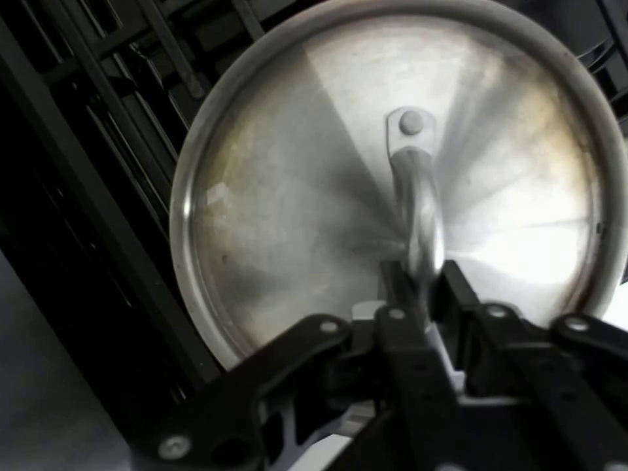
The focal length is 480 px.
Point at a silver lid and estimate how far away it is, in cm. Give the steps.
Location: (284, 224)
Edges: (173, 200), (620, 142)
Span in pixels = √((620 - 173)² + (200 - 142)²) = 451 px
True span ≈ 17.9 cm
Distance from the camera = focal length × true span / span in pixels = 480 × 17.9 / 451 = 19.1 cm
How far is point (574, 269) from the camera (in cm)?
19.8
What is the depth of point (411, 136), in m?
0.183
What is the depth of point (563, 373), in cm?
9.5
